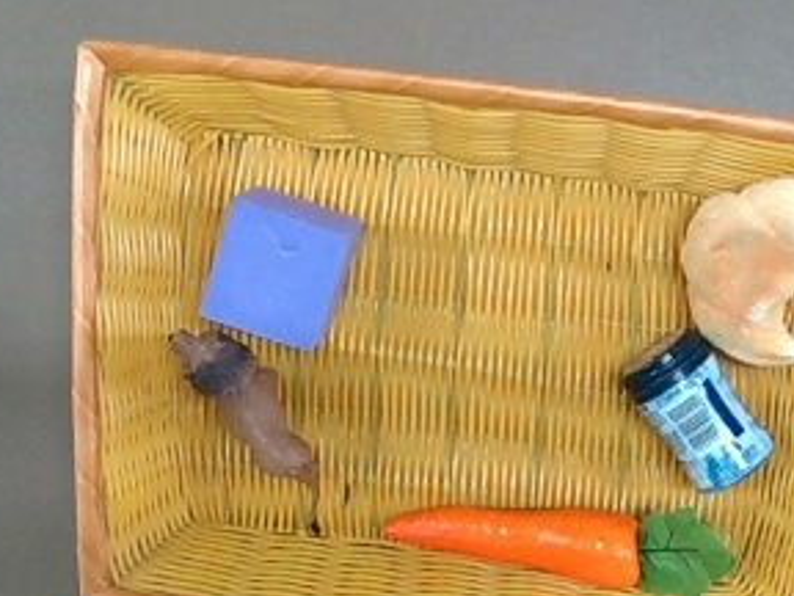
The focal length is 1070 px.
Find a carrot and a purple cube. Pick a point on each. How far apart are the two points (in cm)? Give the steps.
Carrot: at (577, 542), depth ≈ 56.0 cm
Purple cube: at (285, 252), depth ≈ 50.7 cm
Difference across the image ≈ 20.1 cm
Depth difference = 56.0 − 50.7 = 5.3 cm
Straight-line distance = √(difference across the image² + depth difference²) = √(20.1² + 5.3²) = 20.8 cm
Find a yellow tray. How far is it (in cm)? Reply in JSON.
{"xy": [516, 266], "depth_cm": 56.9}
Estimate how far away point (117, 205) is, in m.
0.521
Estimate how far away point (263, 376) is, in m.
0.539
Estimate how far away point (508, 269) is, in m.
0.569
